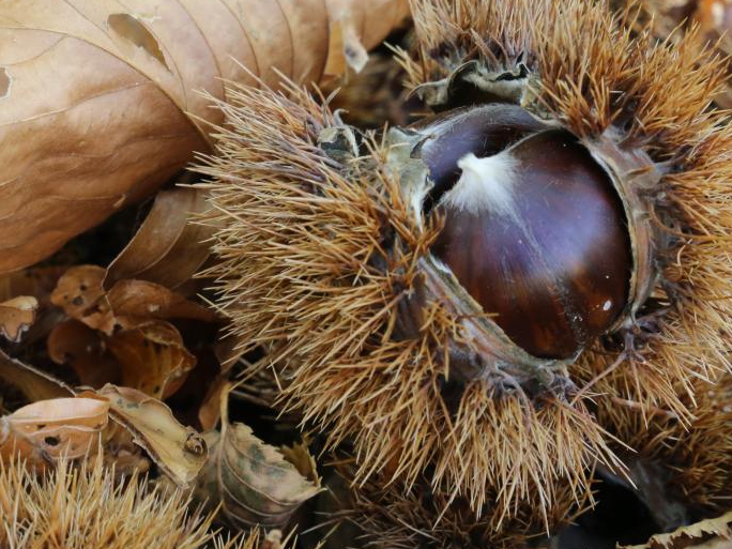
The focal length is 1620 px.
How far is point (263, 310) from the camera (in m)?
0.188
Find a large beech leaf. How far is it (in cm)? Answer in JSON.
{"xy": [86, 82], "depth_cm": 19.9}
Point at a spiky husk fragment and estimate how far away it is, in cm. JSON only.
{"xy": [380, 244], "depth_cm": 18.4}
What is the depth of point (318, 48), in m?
0.220
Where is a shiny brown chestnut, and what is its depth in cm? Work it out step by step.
Pixel: (531, 227)
Edges: (464, 109), (595, 337)
Apparent span = √((595 − 464)² + (337 − 109)²) = 263 px
Physical span ≈ 3.1 cm
Distance = focal length × physical span ÷ apparent span = 1620 × 3.1 ÷ 263 = 19.1 cm
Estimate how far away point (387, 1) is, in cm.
23.0
